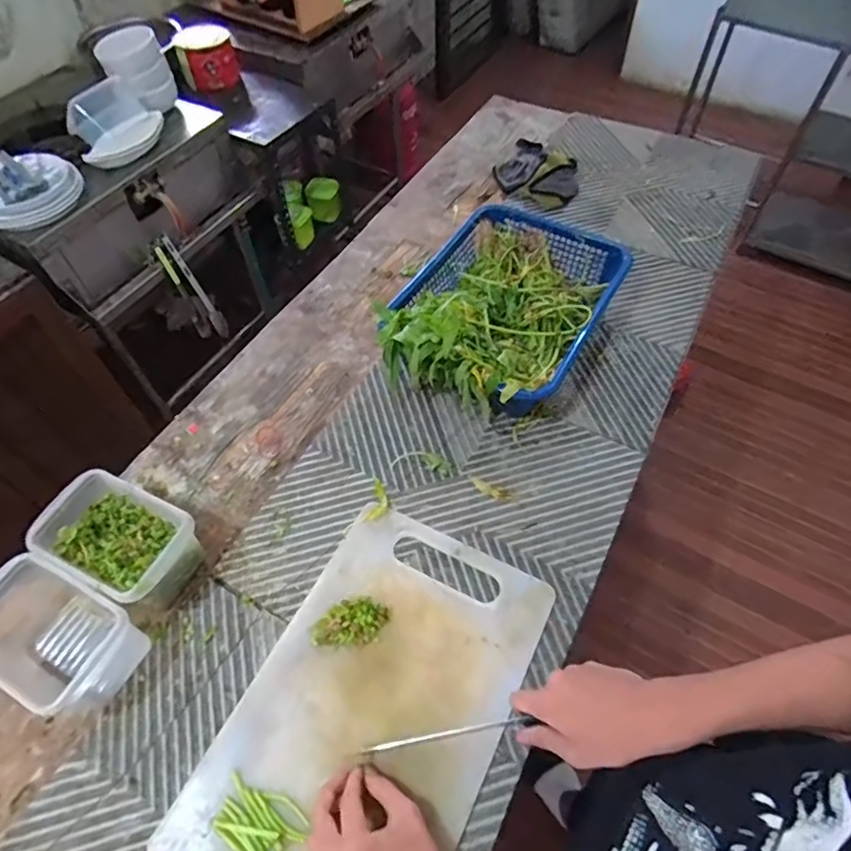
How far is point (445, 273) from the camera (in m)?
0.705
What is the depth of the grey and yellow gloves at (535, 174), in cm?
102.7
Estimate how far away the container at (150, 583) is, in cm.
62.5
